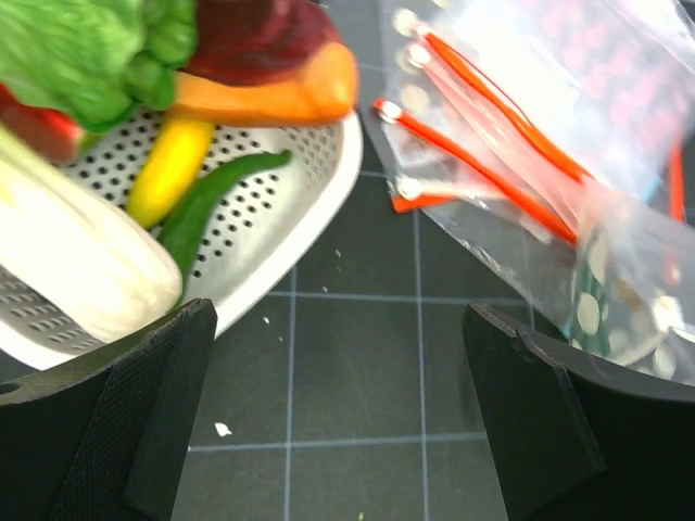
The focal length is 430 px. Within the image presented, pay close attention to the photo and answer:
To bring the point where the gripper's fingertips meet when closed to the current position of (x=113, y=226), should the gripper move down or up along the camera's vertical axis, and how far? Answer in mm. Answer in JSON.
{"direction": "up", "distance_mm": 36}

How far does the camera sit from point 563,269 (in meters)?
0.392

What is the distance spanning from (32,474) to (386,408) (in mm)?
281

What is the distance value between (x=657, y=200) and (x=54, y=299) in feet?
1.729

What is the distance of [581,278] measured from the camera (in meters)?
0.350

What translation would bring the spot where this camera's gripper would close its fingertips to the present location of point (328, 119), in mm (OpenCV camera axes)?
(-8, -96, 84)

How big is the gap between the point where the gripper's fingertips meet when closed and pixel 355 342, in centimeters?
18.4

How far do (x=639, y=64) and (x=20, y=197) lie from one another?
57.7 cm

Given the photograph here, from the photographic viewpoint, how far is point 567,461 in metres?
0.083

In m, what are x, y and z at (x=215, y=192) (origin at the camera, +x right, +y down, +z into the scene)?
(-0.094, -0.049, 0.299)

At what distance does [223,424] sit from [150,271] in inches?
5.35

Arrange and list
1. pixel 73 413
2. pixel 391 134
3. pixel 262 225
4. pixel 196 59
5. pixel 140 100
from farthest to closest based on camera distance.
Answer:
1. pixel 391 134
2. pixel 262 225
3. pixel 196 59
4. pixel 140 100
5. pixel 73 413

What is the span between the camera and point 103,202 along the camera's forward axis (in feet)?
0.721

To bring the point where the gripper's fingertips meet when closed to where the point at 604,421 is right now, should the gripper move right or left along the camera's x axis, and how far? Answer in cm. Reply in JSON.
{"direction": "right", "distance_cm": 4.6}

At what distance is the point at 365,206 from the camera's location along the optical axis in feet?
1.170

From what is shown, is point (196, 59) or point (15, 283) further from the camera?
point (196, 59)

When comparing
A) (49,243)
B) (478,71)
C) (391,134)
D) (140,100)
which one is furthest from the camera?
(478,71)

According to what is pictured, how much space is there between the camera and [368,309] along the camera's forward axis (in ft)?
1.105

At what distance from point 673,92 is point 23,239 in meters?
0.609

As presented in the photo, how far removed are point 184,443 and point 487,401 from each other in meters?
0.090

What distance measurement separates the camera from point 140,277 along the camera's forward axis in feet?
0.666

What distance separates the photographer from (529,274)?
1.254 ft

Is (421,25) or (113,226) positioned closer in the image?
(113,226)

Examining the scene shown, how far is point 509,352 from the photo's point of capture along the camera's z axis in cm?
11.0

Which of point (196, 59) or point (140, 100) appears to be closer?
point (140, 100)

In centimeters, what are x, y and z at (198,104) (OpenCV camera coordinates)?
(-9.0, -9.5, 25.5)

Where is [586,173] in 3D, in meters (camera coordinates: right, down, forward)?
(0.225, -0.085, 0.399)
